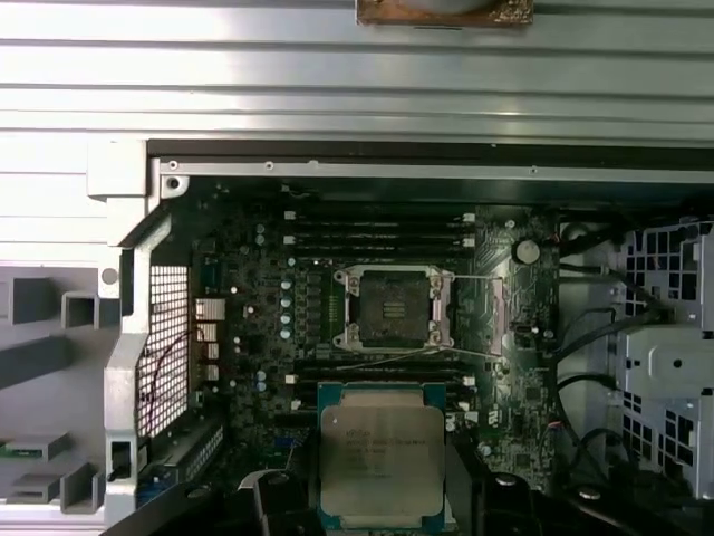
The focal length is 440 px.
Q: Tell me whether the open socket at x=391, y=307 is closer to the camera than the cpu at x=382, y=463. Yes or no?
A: no
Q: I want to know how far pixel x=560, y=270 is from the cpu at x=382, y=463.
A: 0.311 m
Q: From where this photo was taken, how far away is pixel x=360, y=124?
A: 0.399 m
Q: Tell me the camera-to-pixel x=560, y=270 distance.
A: 0.399 m
